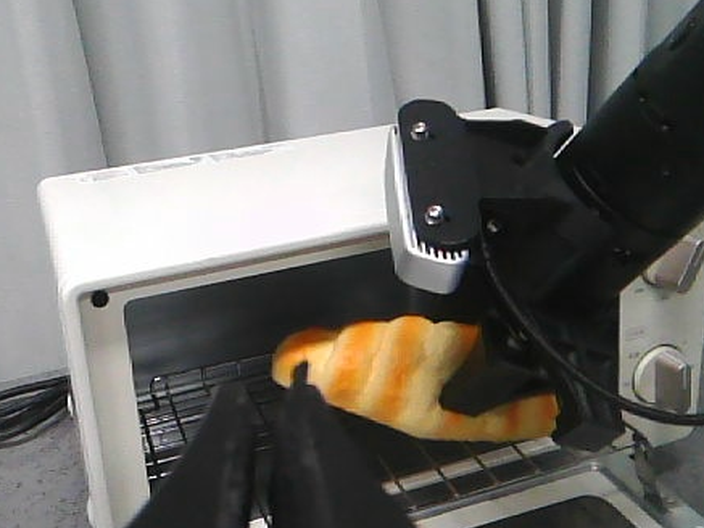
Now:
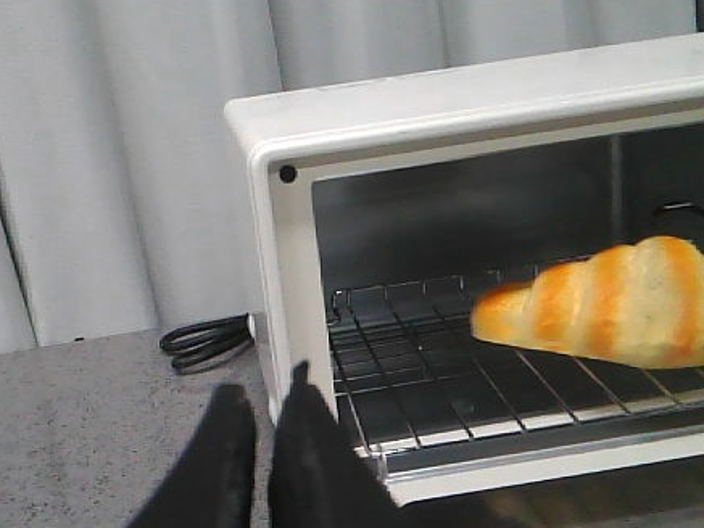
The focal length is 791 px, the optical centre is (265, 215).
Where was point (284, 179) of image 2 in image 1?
[96, 304]
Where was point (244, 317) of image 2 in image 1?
[65, 381]
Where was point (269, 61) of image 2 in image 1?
[86, 116]
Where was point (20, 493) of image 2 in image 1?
out of view
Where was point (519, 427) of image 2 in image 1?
hidden
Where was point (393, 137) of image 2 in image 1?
[201, 264]
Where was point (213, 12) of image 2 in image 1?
[24, 68]
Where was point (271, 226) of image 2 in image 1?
[82, 354]
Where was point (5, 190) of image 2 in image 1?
out of view
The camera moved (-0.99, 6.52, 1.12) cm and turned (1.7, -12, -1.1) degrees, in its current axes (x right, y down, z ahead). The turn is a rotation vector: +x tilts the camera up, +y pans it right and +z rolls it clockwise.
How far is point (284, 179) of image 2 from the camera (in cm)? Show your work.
Match in image 1: (96, 304)
Lens distortion: small
Corrected for the turn = (96, 304) rotated by (-1.7, 12, 1.1) degrees = (262, 324)
Parallax in y = 324 - 179 = 145 px
Pixels from centre = 324 - 215 = 109 px
Depth = (focal length × move down - pixels from centre × move ahead) / parallax = (791 × 6.52 - 109 × 1.12) / 145 = (5157.32 - 122.08) / 145 = 5035.24 / 145 = 34.7 cm
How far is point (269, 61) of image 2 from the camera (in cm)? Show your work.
Match in image 1: (86, 116)
Lens distortion: small
Corrected for the turn = (86, 116) rotated by (-1.7, 12, 1.1) degrees = (257, 140)
Parallax in y = 140 - 61 = 79 px
Pixels from centre = 140 - 215 = -75 px
Depth = (focal length × move down - pixels from centre × move ahead) / parallax = (791 × 6.52 - (-75) × 1.12) / 79 = (5157.32 - (-84)) / 79 = 5241.32 / 79 = 66.3 cm
